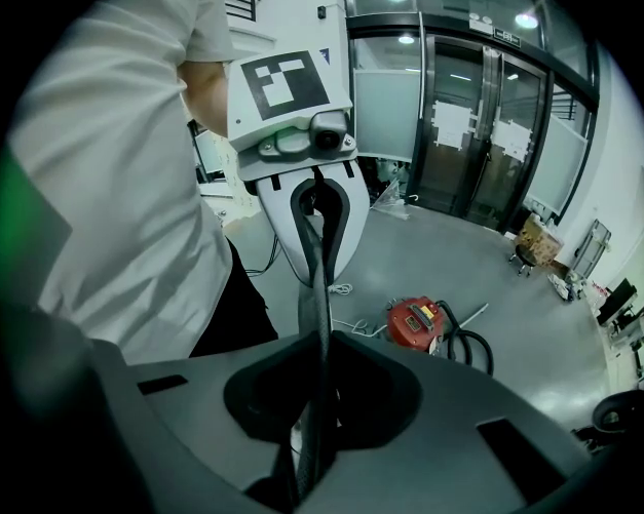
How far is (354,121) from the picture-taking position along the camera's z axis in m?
1.789

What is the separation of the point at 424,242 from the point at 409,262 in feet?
1.396

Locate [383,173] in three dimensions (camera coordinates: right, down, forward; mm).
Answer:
(984, -1338, 2208)

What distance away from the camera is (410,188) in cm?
202.2

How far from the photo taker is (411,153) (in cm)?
175.1

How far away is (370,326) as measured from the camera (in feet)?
3.267

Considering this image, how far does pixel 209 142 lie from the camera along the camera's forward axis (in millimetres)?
3401

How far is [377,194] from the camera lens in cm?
230.2

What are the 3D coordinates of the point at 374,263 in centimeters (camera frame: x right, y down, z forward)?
(49.7, 5.9, 142.6)

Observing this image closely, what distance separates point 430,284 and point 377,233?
83.4 cm

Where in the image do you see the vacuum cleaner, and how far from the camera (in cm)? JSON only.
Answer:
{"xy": [418, 322], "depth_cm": 54.8}

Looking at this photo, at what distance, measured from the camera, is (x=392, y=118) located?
154.6 centimetres

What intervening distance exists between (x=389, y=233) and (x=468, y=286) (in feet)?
3.315

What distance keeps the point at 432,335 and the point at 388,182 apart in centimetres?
241.5

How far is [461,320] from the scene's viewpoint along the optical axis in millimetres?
894

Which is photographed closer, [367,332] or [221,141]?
[367,332]

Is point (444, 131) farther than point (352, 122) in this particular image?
No

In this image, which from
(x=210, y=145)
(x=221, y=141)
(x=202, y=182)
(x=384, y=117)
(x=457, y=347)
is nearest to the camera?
(x=457, y=347)
